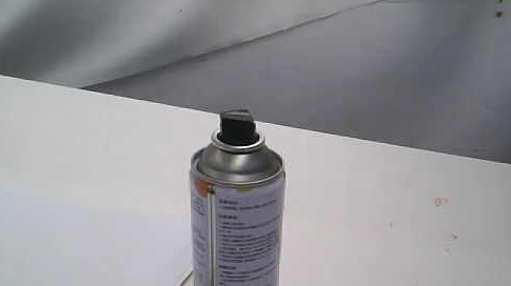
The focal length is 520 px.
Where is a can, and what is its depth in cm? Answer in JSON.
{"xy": [237, 175], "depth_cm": 32.9}
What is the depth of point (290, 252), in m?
0.492
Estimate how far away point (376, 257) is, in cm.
50.0
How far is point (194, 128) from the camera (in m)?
0.717
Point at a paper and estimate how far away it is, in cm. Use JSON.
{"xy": [83, 276], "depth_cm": 43.4}
